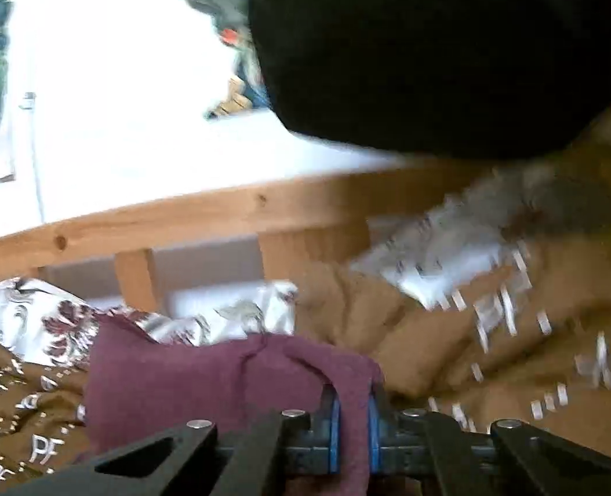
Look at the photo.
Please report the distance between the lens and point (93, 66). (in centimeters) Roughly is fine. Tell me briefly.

The distance between the lens and point (93, 66) is 53 cm.

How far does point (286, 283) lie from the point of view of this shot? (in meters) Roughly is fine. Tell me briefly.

The depth of point (286, 283) is 0.46 m.

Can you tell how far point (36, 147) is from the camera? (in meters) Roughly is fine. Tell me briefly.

The range from the camera to point (36, 147) is 0.56 m.

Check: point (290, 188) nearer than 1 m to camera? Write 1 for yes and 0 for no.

1

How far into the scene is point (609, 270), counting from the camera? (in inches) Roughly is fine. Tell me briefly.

The depth of point (609, 270) is 6 in.

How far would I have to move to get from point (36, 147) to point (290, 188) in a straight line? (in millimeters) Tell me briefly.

The distance of point (36, 147) from point (290, 188) is about 429 mm.

